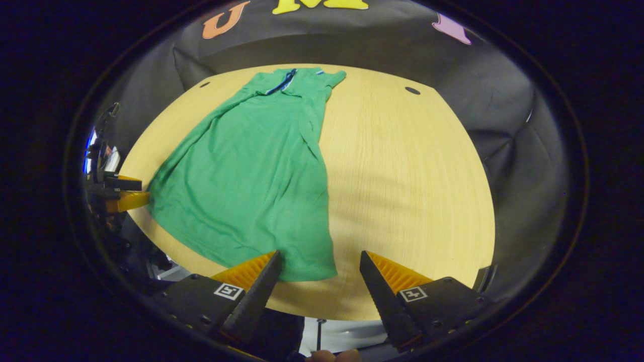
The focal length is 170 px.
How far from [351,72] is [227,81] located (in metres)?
0.457

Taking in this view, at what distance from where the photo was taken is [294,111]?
0.274 meters

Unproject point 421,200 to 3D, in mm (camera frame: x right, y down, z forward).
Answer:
(138, 24, 196)

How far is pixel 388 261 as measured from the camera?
11.5 cm

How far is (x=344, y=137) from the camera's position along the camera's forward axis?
0.809 ft

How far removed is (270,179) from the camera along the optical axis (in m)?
0.203

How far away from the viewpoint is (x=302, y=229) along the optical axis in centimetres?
17.4

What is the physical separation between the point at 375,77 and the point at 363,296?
2.055 feet

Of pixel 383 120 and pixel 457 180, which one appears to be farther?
pixel 383 120

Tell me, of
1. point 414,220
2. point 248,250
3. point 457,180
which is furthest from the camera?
point 457,180

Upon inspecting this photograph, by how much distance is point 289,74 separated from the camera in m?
0.335

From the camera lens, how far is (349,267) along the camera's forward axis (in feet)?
0.511

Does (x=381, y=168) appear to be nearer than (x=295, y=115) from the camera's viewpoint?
Yes

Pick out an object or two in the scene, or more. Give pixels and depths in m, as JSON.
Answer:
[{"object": "shirt", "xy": [251, 176], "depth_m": 0.205}]

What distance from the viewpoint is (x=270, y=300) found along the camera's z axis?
0.131 m

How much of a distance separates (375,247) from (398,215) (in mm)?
55

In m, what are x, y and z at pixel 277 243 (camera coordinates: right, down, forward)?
(-0.051, 0.074, 0.165)

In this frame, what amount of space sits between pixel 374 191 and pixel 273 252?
14.5 centimetres
